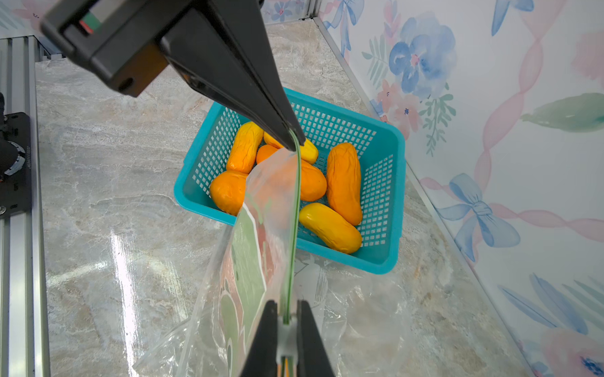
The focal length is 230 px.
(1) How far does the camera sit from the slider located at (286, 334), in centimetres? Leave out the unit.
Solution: 8.2
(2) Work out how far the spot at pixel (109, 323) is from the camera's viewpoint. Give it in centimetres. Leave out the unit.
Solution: 33.7
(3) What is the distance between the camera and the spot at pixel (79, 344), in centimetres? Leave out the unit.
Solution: 32.1
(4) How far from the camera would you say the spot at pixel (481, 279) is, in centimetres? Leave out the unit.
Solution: 50.2
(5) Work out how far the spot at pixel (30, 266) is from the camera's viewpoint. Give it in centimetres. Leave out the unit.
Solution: 33.6
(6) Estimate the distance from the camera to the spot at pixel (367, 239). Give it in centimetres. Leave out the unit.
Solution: 42.0
